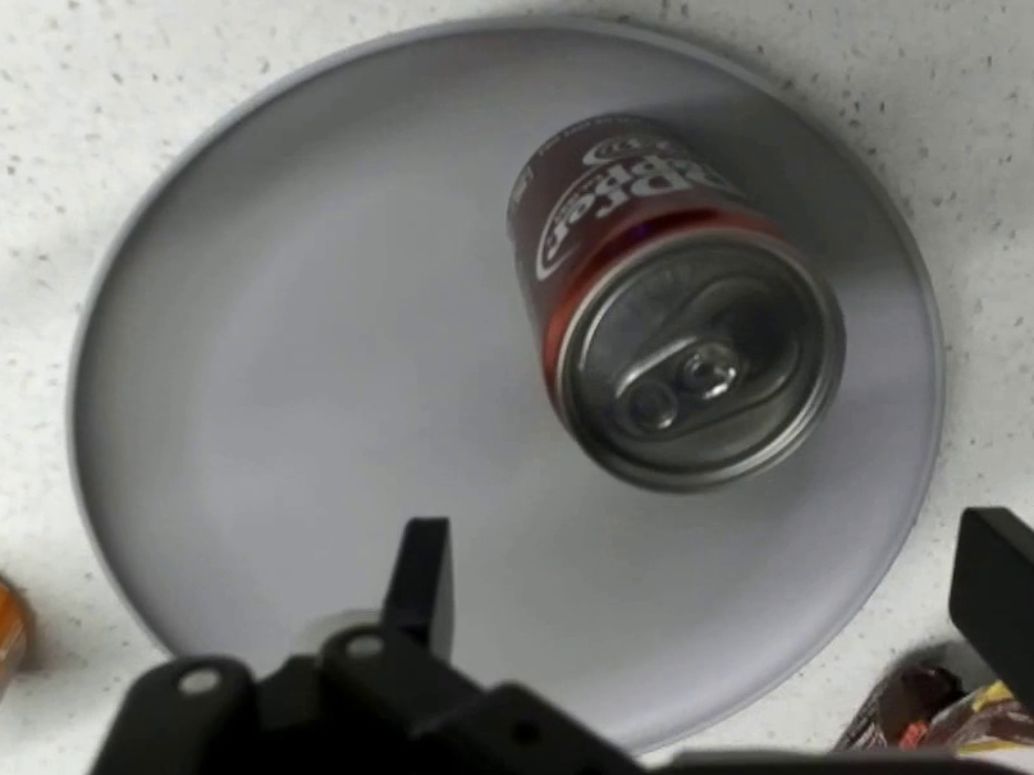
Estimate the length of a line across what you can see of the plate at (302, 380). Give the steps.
Physical size ≈ 25.4 cm
Edges: (104, 275), (936, 453)
Size in pixels = √((936 − 104)² + (453 − 275)²) = 851 px
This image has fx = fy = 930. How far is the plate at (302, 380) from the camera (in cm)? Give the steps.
Distance from the camera = focal length × physical size ÷ size in pixels = 930 × 25.4 ÷ 851 = 27.8 cm
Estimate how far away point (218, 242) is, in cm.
25.1
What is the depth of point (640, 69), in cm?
23.9
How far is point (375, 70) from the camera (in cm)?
23.1
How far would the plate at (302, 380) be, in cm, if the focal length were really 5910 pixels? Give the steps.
Distance from the camera = focal length × physical size ÷ size in pixels = 5910 × 25.4 ÷ 851 = 176.4 cm
